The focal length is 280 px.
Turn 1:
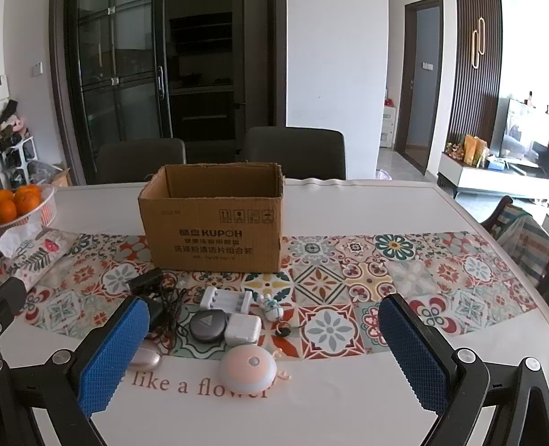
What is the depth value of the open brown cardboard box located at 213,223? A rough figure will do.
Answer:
Its depth is about 0.43m.
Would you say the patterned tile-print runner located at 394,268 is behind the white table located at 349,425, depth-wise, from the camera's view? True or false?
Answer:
True.
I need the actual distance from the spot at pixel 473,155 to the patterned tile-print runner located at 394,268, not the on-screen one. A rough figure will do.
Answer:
2.43m or so.
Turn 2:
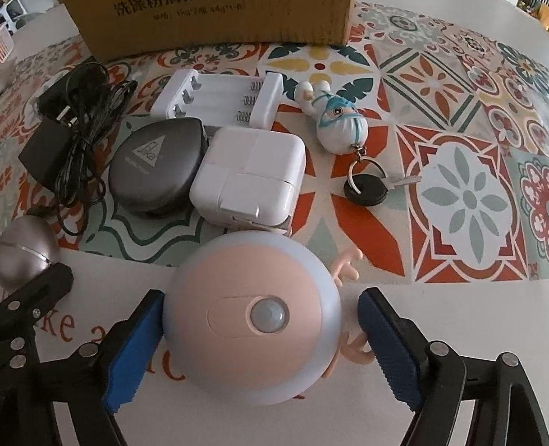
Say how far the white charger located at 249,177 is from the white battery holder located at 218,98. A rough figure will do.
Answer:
About 0.08m, straight-line.
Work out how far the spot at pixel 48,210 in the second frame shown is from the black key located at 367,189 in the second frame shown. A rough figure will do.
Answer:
Somewhere around 0.20m.
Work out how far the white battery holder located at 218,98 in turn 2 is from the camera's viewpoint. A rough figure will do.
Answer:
Roughly 0.16m from the viewpoint.
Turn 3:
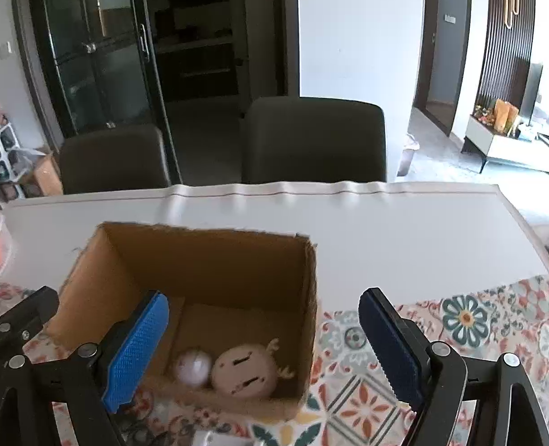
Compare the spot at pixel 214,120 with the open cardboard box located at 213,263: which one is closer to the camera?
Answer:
The open cardboard box located at 213,263 is nearer.
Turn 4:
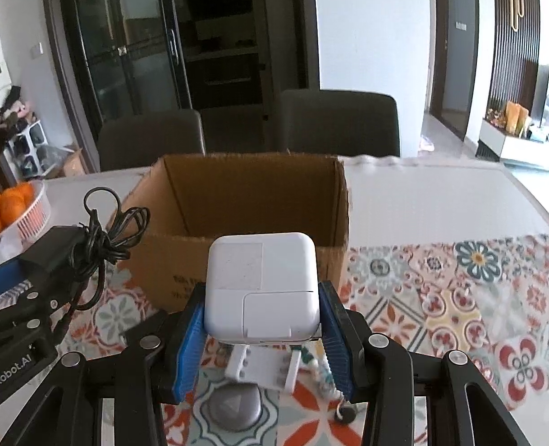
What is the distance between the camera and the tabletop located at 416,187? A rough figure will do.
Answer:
Its depth is about 0.53m.
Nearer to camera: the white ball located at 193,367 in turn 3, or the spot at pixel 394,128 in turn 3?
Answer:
Looks like the white ball located at 193,367 in turn 3.
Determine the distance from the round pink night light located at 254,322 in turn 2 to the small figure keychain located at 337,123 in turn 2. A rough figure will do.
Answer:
About 0.10m.
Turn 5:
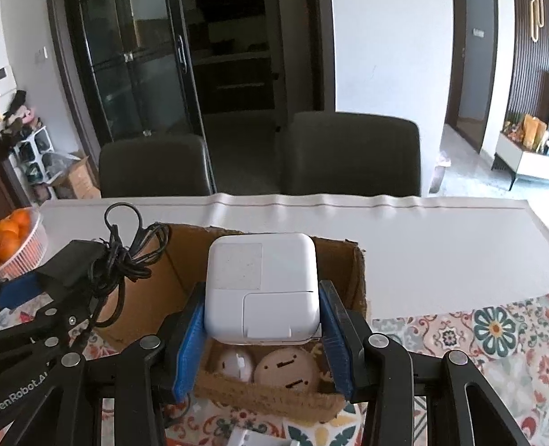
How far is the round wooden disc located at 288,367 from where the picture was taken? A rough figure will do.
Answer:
About 0.27m.
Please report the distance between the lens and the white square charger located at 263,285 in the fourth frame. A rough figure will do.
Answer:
I'd say 0.10m.
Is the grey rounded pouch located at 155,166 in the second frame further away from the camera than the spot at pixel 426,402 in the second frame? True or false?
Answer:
True.
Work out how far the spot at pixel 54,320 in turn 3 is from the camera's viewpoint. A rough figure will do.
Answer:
0.19m.
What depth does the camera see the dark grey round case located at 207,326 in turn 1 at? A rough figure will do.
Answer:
Roughly 0.36m.
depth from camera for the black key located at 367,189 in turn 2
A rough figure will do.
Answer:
Approximately 0.13m.
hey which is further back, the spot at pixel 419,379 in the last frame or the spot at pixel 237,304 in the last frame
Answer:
The spot at pixel 237,304 in the last frame is further.
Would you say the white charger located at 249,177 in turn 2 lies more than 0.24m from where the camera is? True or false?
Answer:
False.
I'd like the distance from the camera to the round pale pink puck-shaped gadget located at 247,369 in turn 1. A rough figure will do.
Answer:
Somewhere near 0.30m.
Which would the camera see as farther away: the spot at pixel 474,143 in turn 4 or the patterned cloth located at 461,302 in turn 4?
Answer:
The spot at pixel 474,143 in turn 4, it's more distant.
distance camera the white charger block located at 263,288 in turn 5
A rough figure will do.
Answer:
About 0.10m.
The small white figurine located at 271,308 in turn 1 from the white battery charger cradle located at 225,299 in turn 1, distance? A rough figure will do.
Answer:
approx 0.08m
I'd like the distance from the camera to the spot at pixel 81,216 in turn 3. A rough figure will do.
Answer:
The camera is 0.53m from the spot at pixel 81,216 in turn 3.
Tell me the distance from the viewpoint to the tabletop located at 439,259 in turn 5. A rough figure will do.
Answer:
0.43m or so.
